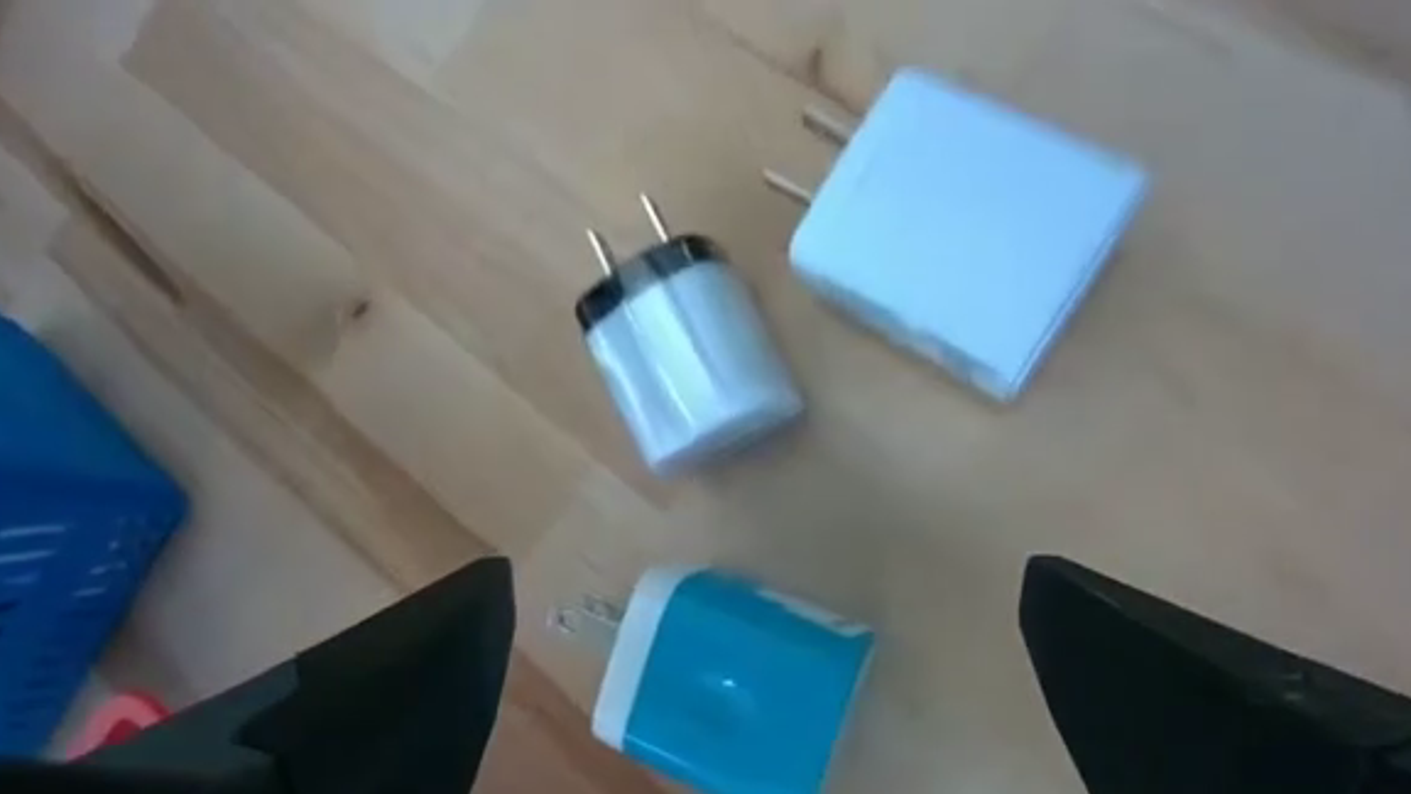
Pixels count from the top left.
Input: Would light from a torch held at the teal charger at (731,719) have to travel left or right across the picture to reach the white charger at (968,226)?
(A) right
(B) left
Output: (A) right
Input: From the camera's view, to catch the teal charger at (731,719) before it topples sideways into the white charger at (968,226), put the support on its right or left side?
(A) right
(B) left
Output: (A) right
